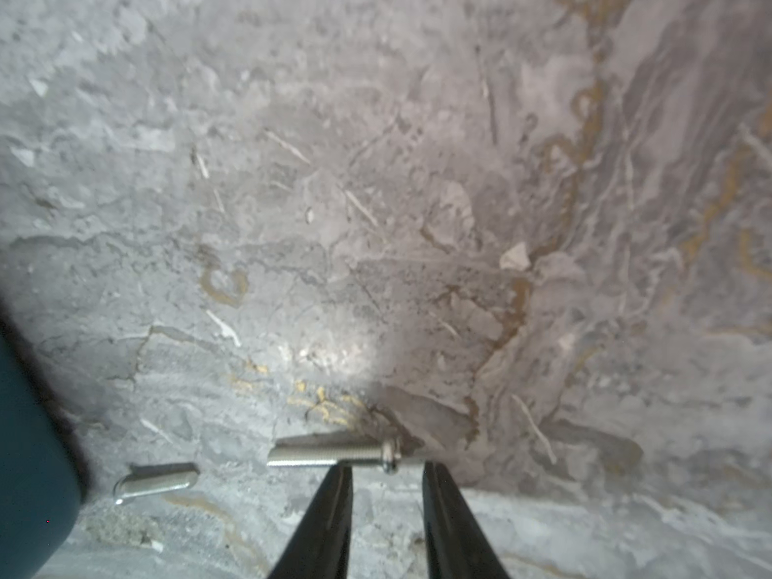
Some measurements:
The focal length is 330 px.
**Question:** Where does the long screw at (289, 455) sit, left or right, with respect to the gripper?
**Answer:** Left.

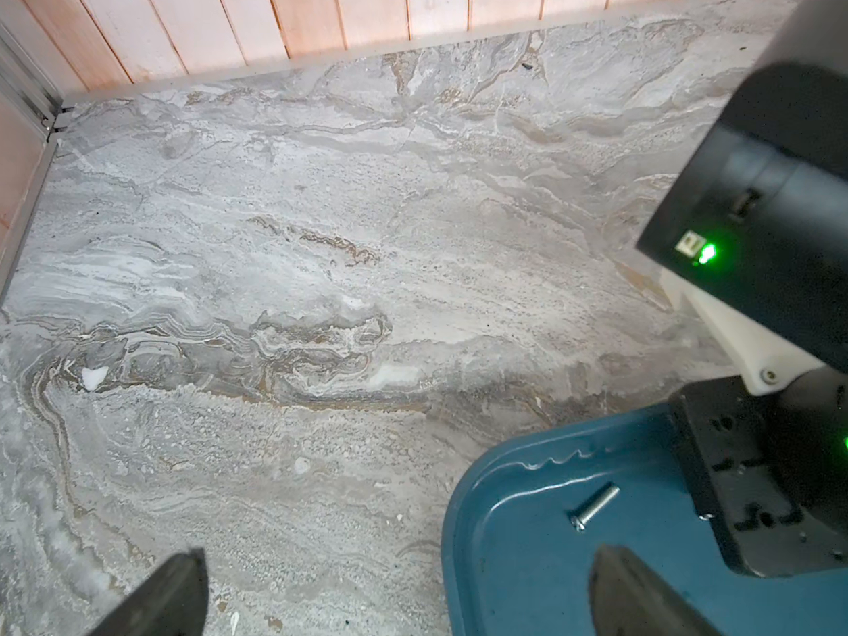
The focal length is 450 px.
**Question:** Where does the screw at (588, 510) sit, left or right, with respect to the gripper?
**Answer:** Right.

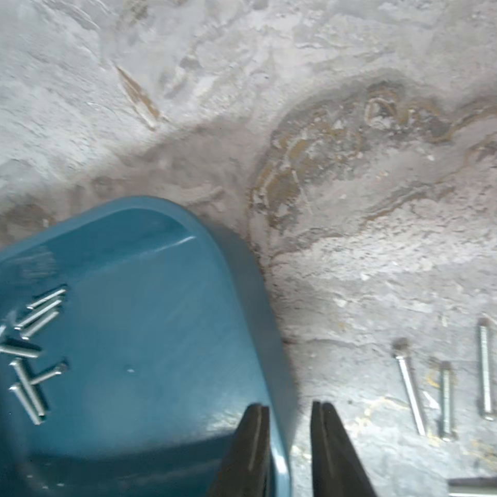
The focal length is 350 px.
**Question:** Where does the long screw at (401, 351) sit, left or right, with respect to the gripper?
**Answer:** Right.

